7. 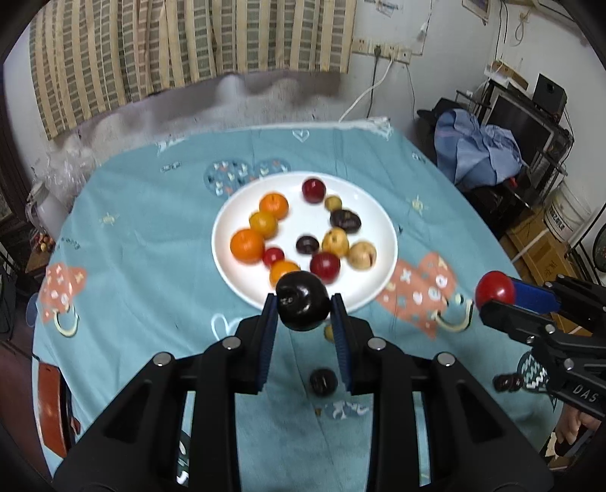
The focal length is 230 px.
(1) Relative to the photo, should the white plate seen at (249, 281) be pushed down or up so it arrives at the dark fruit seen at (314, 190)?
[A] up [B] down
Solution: A
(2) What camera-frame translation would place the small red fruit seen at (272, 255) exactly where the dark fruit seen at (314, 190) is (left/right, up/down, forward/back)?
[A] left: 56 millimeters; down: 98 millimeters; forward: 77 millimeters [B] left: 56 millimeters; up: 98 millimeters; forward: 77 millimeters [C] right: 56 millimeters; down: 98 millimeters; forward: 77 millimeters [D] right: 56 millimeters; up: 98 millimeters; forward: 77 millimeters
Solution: D
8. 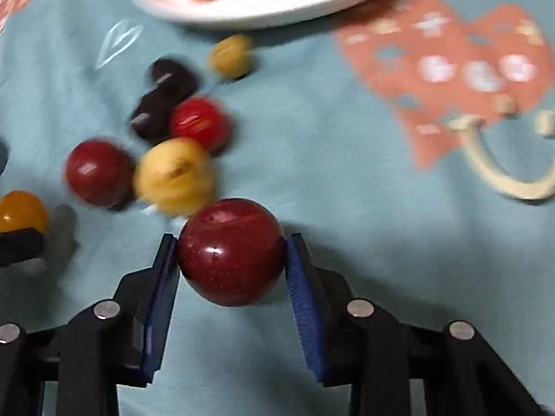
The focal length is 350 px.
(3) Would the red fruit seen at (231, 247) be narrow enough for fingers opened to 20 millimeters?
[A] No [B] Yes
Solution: A
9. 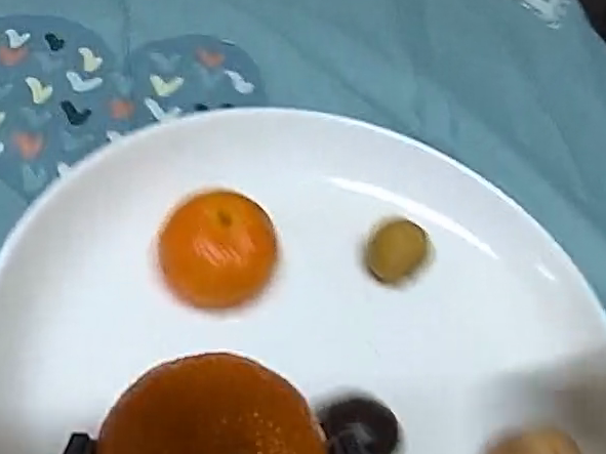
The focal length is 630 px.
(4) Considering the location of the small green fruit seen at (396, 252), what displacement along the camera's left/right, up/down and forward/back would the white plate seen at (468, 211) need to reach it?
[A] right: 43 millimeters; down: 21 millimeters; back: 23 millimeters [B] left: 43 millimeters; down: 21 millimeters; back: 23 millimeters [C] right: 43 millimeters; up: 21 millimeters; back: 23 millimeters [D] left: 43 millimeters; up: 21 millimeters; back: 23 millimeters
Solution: B
